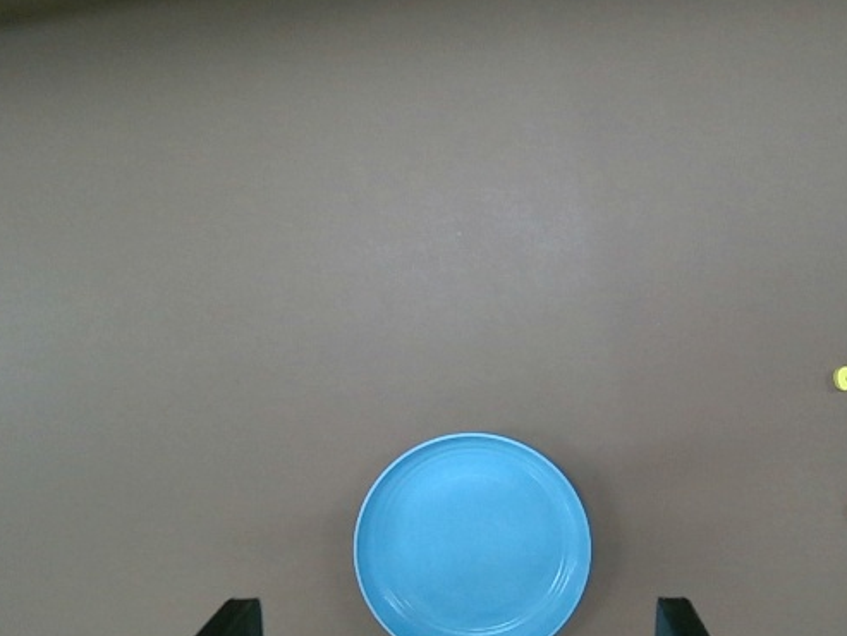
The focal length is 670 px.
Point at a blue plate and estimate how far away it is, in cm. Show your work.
Location: (473, 528)
Edges: (354, 550), (590, 550)
Apparent size = 590 - 354 = 236 px
Real size ≈ 19.8 cm
Distance from the camera = focal length · real size / apparent size = 670 · 19.8 / 236 = 56.2 cm
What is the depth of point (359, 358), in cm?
57.2
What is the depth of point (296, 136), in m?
0.566
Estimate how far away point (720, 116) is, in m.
0.567
